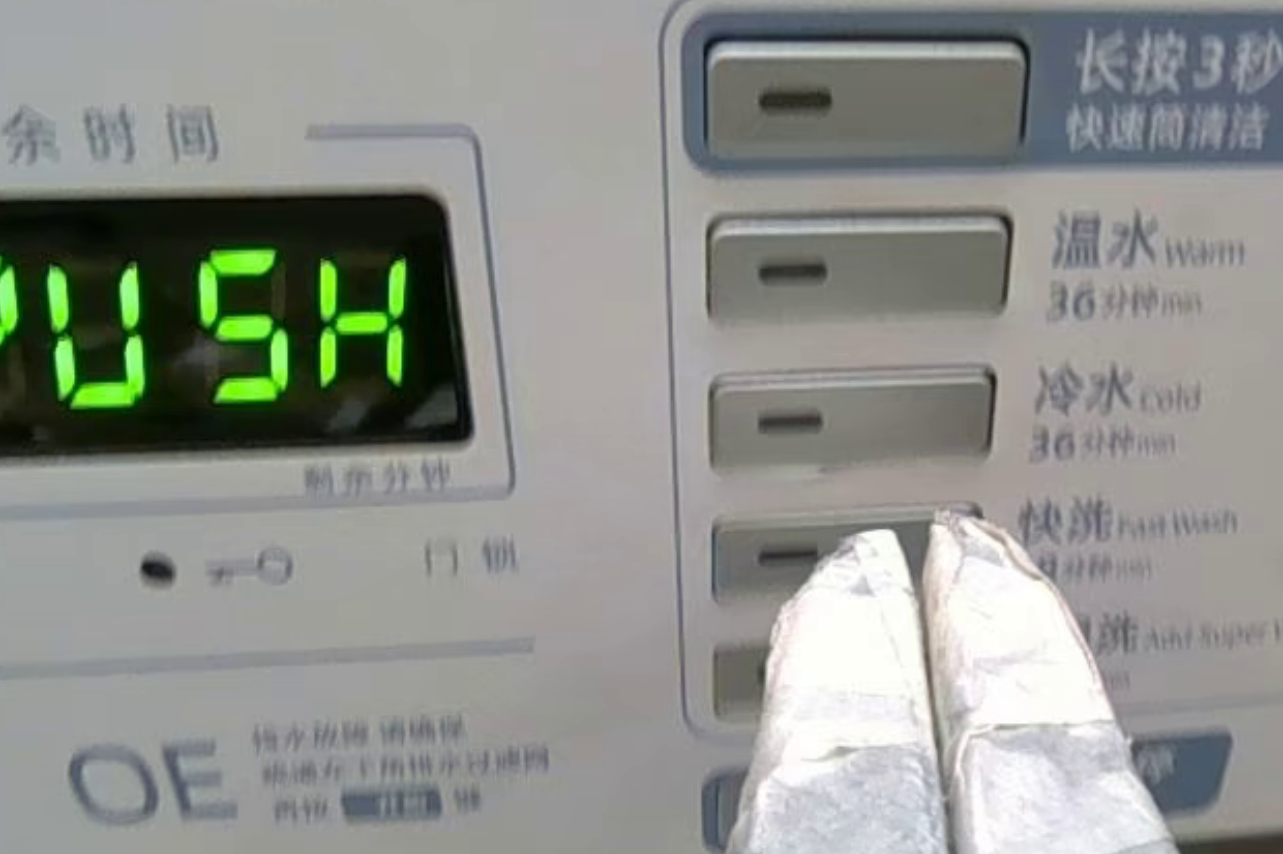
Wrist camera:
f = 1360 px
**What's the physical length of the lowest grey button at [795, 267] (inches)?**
1.2 inches

